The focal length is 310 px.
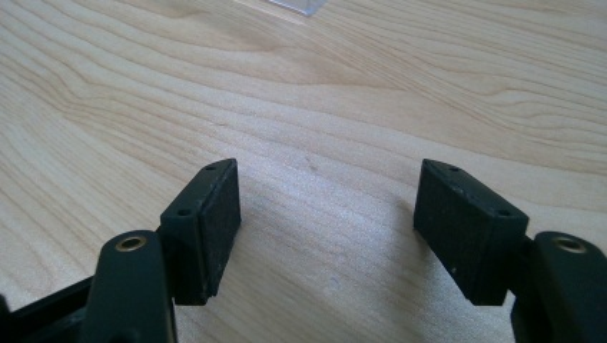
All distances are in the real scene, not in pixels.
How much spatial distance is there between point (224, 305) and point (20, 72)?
5.66 inches

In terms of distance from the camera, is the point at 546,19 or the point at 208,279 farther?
the point at 546,19

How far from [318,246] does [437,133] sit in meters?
0.067

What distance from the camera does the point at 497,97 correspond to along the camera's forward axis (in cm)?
13.3

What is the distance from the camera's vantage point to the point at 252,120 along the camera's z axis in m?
0.126

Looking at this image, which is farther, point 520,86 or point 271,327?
point 520,86

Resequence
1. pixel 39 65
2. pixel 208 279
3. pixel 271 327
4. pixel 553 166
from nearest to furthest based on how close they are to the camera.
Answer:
pixel 208 279 → pixel 271 327 → pixel 553 166 → pixel 39 65

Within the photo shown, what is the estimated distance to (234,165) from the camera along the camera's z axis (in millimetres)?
89

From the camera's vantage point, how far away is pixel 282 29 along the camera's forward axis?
154 mm

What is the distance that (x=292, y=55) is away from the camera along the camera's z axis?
5.71 inches

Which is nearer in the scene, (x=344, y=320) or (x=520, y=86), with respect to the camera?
(x=344, y=320)

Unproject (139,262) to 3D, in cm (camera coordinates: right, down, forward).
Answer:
(-3.0, 1.7, 5.8)

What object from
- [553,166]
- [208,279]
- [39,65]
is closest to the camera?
[208,279]

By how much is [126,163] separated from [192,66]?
54mm

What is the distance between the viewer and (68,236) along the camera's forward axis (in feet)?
0.339

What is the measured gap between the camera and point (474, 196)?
0.225 feet

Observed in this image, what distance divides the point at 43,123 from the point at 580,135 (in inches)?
8.62

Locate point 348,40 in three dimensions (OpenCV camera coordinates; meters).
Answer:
(0.024, -0.064, 0.150)

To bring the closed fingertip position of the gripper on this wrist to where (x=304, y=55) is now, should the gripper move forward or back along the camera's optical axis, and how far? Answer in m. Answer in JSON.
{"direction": "forward", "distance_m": 0.035}

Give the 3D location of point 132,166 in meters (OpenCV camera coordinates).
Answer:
(-0.063, -0.002, 0.116)

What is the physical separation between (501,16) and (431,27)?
0.131 ft

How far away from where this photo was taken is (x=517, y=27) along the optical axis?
15.5 cm

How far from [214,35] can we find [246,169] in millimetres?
80

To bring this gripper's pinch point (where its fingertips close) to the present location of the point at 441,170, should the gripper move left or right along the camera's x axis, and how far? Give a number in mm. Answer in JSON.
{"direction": "right", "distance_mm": 28}

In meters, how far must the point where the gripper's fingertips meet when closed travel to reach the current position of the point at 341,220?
0.015

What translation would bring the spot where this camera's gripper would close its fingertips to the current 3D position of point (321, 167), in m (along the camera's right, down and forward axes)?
(-0.001, -0.005, 0.005)

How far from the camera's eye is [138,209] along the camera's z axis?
108 millimetres
